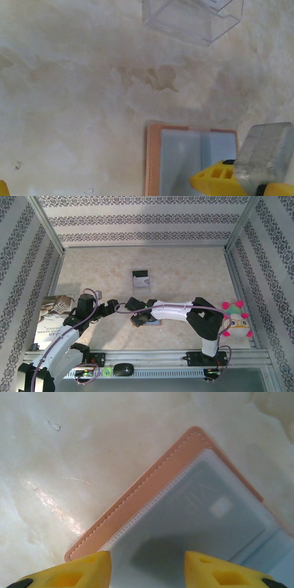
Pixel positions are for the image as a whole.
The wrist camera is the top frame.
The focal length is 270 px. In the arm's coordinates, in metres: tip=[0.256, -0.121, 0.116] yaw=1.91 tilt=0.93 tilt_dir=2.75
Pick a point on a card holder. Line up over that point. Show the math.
Card holder: at (181, 164)
Going straight down, the gripper lands at: (28, 173)
Error right in the picture: about 0.141 m
Error up in the picture: about 0.002 m
Picture right, in the arm's axes = (cos(yaw), sin(yaw)) = (cos(1.91), sin(1.91)) = (-0.333, 0.943)
Picture up, in the arm's axes = (-sin(yaw), cos(yaw)) = (-0.943, -0.333)
Move = error right * picture right + error up * picture up = 0.141 * (-0.333, 0.943) + 0.002 * (-0.943, -0.333) = (-0.049, 0.132) m
Goal = tip + move = (0.256, -0.121) + (-0.049, 0.132) = (0.207, 0.011) m
Length of the move = sqrt((-0.049)^2 + 0.132^2) = 0.141 m
Lined up before moving (within 0.02 m)? 0.141 >= 0.02, so no
